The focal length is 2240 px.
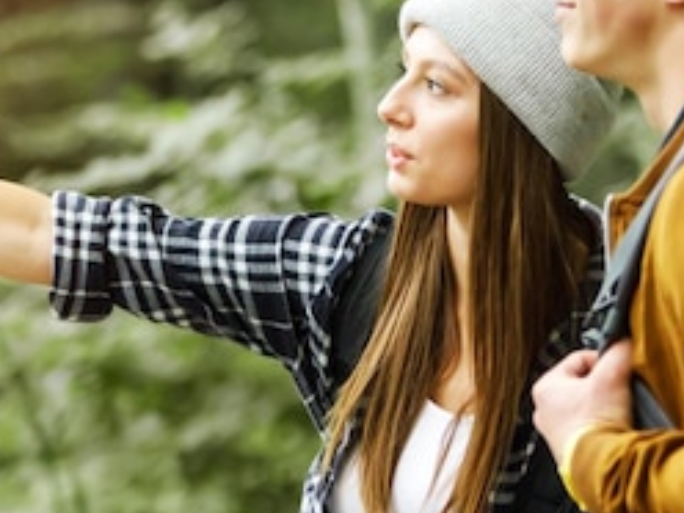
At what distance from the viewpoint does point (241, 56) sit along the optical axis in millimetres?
9224

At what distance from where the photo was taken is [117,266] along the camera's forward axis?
11.1 feet

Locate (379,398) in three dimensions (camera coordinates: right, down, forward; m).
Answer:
(0.05, 0.20, 3.21)

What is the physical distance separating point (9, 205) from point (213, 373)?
4832 mm

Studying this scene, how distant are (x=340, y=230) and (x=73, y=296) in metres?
0.41

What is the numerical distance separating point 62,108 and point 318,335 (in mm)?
14536

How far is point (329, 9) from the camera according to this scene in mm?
19714

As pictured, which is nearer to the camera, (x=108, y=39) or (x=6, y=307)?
(x=6, y=307)

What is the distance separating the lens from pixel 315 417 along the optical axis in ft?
11.1

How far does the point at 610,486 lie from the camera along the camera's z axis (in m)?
2.49

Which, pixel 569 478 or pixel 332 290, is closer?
pixel 569 478

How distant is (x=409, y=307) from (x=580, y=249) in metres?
0.27

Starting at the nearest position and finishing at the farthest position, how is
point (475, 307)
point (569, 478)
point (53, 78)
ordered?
point (569, 478)
point (475, 307)
point (53, 78)

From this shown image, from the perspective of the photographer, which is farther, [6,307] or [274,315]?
[6,307]

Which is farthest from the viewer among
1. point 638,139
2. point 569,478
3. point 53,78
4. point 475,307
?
point 53,78

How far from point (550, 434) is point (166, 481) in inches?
243

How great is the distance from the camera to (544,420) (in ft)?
8.64

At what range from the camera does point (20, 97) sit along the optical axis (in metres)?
17.7

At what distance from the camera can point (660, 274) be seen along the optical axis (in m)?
2.49

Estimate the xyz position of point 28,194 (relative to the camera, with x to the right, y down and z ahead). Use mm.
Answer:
(-475, -94, 3399)

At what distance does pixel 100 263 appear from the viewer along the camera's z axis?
3376 millimetres

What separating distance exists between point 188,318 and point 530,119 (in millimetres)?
620

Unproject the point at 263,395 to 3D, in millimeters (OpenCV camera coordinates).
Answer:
(-286, 507, 8149)
